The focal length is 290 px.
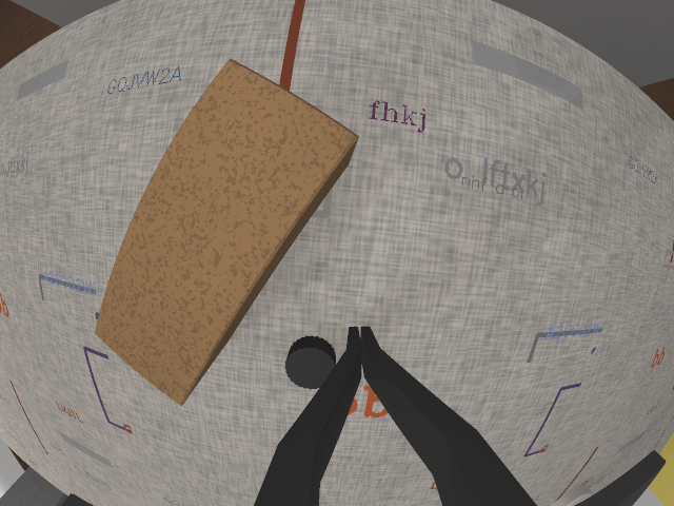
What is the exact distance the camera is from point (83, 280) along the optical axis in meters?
0.134

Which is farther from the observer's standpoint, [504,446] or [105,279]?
[504,446]

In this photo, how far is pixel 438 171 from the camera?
0.414 feet

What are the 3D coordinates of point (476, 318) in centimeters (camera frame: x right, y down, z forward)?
(7.6, 3.6, 14.0)

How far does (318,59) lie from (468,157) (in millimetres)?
87

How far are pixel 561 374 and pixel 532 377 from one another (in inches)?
1.28

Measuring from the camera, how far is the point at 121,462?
16.6 cm

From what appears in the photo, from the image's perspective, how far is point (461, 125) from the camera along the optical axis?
0.122 m

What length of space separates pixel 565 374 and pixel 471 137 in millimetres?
181

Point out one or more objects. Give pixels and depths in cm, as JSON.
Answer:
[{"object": "box", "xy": [217, 225], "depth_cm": 7.2}, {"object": "cap", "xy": [310, 362], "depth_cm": 12.9}]

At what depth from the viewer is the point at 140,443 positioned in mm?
158

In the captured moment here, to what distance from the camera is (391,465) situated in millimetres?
159

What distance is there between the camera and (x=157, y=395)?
0.486ft

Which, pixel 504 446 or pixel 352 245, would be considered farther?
pixel 504 446

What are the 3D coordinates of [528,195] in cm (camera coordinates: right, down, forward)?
(10.3, -3.1, 12.8)

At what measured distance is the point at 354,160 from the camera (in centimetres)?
12.5

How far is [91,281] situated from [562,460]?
1.438 feet

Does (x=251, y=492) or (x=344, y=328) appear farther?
(x=251, y=492)
